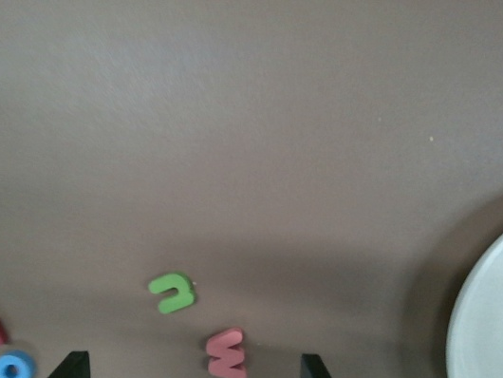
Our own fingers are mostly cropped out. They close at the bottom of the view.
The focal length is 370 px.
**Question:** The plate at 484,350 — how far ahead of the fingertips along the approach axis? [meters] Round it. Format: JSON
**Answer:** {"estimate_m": 0.06}

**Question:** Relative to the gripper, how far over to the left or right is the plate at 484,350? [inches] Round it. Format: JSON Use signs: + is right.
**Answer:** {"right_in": 7}

